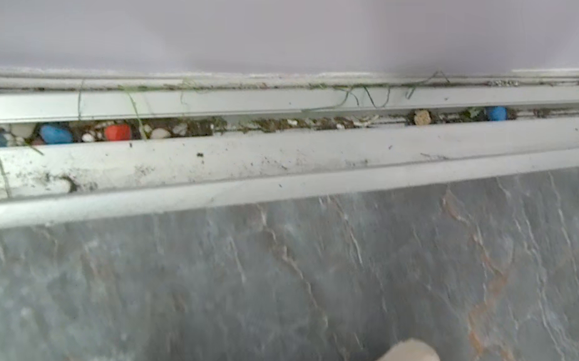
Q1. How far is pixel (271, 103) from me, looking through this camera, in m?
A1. The camera is 0.186 meters from pixel (271, 103).

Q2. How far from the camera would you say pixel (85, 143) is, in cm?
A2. Roughly 17.3 centimeters.

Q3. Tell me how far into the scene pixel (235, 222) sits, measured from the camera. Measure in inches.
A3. 5.4 inches from the camera.

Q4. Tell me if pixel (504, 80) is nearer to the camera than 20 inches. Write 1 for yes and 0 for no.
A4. 1

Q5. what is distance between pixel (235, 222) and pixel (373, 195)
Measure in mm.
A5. 47 millimeters or so.

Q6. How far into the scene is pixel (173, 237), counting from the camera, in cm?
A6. Close to 13.2 centimeters.

